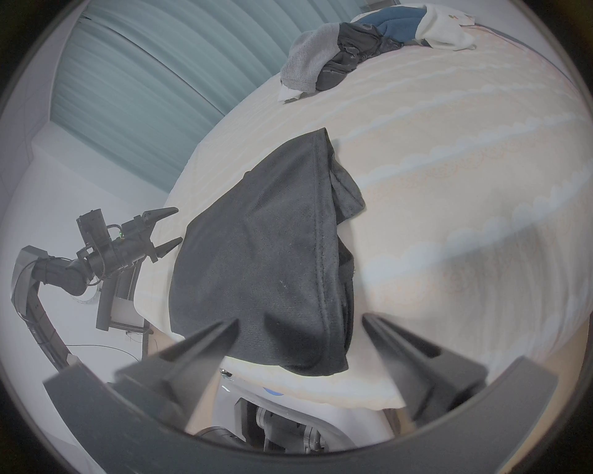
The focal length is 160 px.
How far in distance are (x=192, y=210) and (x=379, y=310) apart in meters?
0.46

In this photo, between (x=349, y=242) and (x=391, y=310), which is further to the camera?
(x=349, y=242)

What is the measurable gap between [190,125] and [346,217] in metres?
1.98

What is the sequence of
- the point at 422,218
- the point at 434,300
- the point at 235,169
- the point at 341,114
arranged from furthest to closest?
the point at 235,169 > the point at 341,114 > the point at 422,218 > the point at 434,300

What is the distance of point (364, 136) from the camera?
147 mm

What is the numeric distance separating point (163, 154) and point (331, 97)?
2234 mm

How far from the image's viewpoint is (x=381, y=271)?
0.313ft

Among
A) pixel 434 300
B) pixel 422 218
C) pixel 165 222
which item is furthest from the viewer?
pixel 165 222

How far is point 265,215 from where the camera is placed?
156 millimetres

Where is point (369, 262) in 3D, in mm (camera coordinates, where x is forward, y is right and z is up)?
(102, 50, -17)

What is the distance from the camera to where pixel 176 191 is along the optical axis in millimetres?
733

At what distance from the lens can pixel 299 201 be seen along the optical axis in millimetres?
137

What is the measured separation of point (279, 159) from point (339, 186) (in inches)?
3.47

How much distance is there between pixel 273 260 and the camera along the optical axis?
0.13m

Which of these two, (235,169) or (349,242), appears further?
(235,169)

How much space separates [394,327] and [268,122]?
1.380ft

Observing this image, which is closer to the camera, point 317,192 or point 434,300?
point 434,300

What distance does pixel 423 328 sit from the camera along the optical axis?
6.9 centimetres

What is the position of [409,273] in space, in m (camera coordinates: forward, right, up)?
(0.085, 0.070, -0.022)

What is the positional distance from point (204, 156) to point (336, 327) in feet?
2.68

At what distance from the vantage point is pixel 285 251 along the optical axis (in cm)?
12.8

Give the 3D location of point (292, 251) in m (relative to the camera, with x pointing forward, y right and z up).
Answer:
(0.123, -0.003, -0.011)

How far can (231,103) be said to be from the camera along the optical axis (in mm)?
1153
